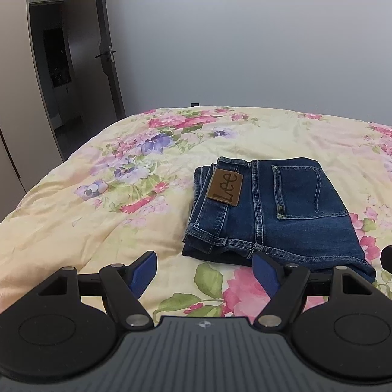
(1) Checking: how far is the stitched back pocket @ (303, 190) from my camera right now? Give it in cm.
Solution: 35.7
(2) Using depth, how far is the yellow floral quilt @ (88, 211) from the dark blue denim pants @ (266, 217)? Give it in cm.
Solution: 31.9
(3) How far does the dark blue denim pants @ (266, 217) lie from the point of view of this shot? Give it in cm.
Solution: 30.7
